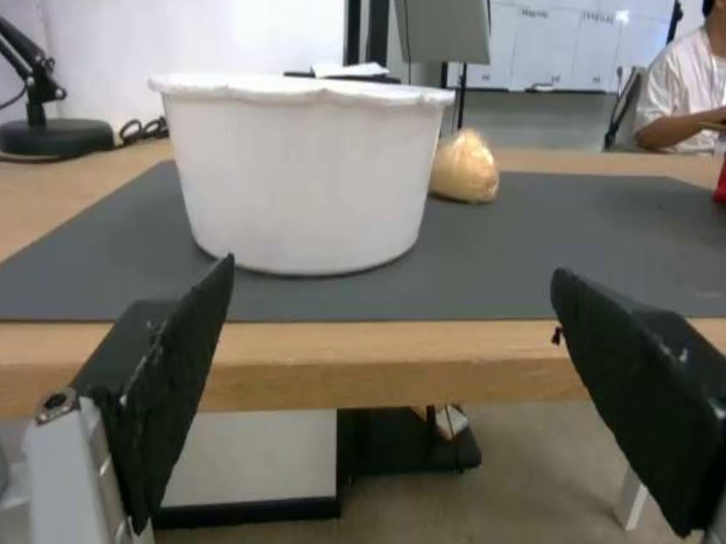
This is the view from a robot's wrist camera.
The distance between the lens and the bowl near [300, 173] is 27 cm.
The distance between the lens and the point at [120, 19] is 75 cm.
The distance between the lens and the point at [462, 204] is 48 cm.
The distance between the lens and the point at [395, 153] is 29 cm.
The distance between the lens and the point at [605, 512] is 119 cm.
